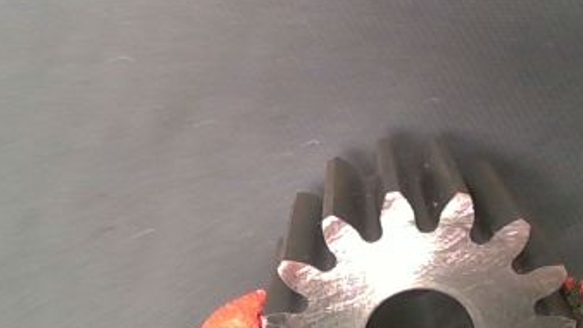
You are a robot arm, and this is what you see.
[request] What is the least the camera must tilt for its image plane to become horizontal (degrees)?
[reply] 18
